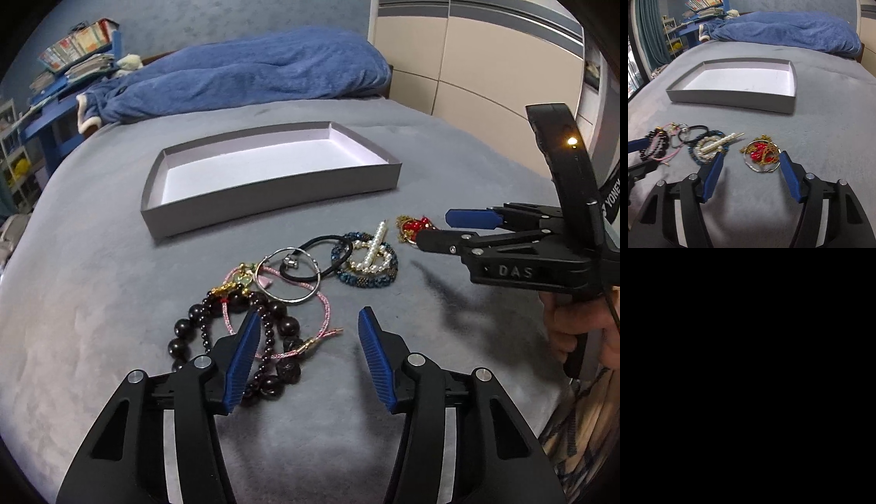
depth order the pearl clip at (374, 248) vs pixel (387, 213) - farther: Pixel (387, 213).
the grey box at (271, 194) range from camera: 217 mm.
farther of pixel (394, 349) and pixel (255, 263): Pixel (255, 263).
nearer to lens (pixel (249, 268) / pixel (249, 189)): Pixel (249, 268).
